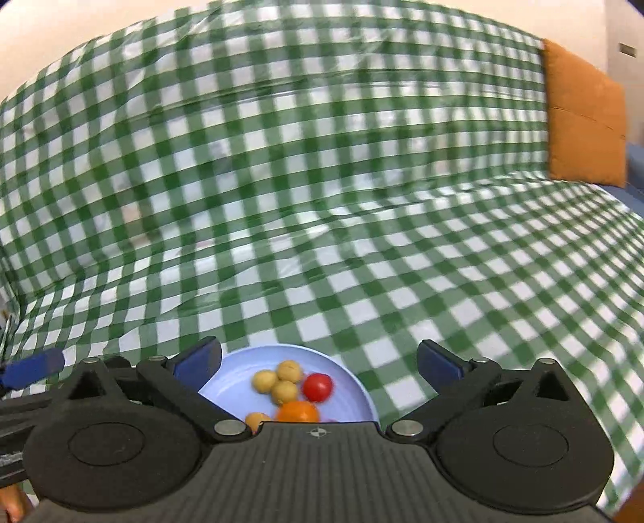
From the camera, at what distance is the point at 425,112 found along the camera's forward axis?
50.6cm

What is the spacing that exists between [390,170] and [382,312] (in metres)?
0.31

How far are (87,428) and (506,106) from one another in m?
0.84

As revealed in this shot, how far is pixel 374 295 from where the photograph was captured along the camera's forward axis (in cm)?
37.4

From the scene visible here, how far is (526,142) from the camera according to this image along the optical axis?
59.6 centimetres

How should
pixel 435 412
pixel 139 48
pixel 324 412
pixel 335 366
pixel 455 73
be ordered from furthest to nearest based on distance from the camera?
pixel 455 73 → pixel 139 48 → pixel 335 366 → pixel 324 412 → pixel 435 412

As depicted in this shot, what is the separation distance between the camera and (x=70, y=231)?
40.8 centimetres

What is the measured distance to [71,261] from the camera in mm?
428

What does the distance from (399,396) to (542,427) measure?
0.25 metres

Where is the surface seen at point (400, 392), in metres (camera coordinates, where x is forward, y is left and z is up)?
(0.281, -0.083, -0.126)

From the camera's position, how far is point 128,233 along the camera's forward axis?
0.46 metres

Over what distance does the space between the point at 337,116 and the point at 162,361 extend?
493mm

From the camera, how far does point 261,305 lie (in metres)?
0.38

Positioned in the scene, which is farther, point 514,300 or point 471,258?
point 471,258

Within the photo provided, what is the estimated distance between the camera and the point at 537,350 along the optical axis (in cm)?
27.6

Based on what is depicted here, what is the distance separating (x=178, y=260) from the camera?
45.5 centimetres

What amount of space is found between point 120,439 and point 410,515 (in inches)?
2.20

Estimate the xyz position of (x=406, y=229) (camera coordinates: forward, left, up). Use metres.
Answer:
(0.485, -0.146, 0.066)

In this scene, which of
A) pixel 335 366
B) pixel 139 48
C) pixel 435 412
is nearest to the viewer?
pixel 435 412

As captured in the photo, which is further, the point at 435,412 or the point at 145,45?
the point at 145,45

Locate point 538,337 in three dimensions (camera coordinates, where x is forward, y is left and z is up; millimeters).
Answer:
(292, -271, -85)

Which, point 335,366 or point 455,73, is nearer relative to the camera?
point 335,366

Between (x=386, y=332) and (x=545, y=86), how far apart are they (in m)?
0.85
